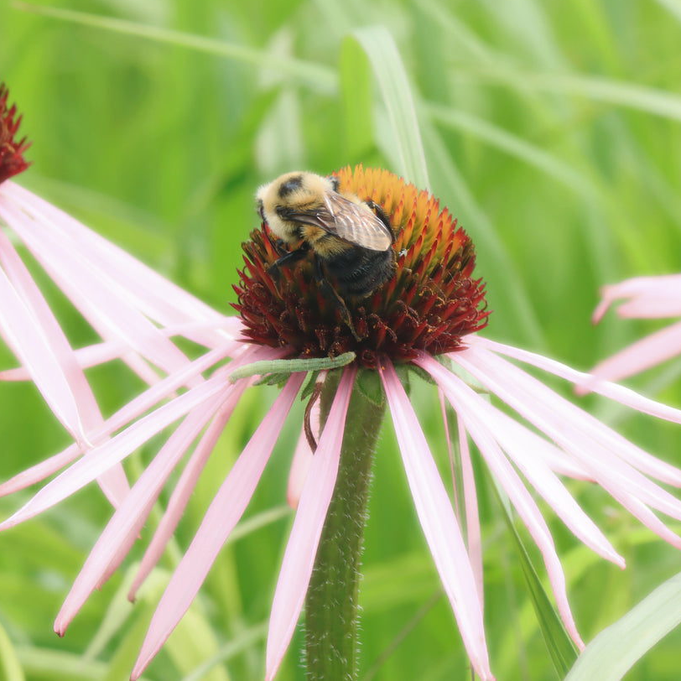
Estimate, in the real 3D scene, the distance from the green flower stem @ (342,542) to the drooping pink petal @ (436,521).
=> Approximately 0.5 in
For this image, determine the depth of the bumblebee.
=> Approximately 7.5 in
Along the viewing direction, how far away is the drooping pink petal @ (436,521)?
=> Approximately 6.8 in
